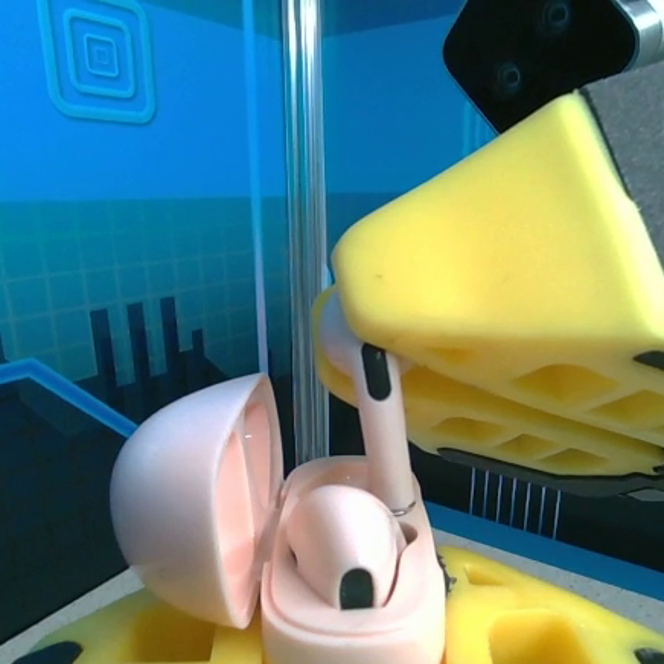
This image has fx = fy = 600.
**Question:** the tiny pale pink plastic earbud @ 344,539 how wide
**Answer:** Around 13 mm, I'd say.

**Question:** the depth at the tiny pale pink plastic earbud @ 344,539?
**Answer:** 61 mm or so.

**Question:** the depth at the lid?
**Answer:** Somewhere near 59 mm.

